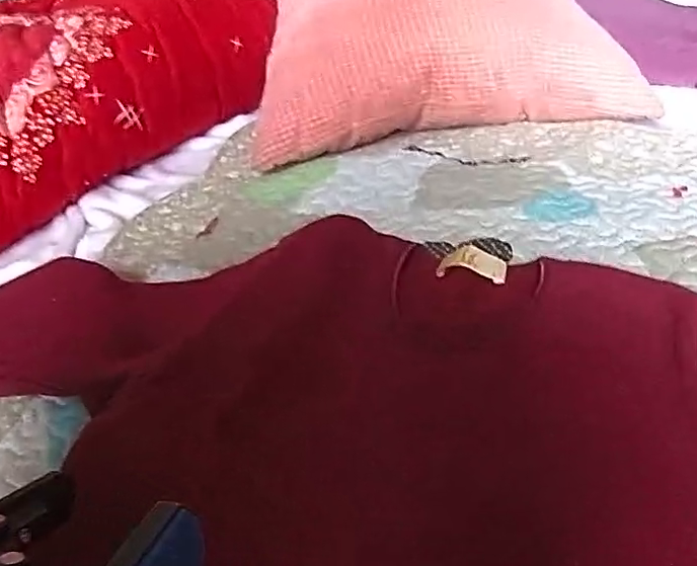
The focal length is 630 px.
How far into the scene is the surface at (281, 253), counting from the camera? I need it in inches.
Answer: Looks like 16.3 inches.
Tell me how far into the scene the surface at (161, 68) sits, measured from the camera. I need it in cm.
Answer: Depth: 67.8 centimetres.
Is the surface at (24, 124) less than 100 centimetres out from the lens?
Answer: yes
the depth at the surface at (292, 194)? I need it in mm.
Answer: Depth: 565 millimetres.
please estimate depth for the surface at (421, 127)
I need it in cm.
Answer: That's 62.2 centimetres.
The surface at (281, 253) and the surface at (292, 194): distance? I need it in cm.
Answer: Close to 16.3 centimetres.
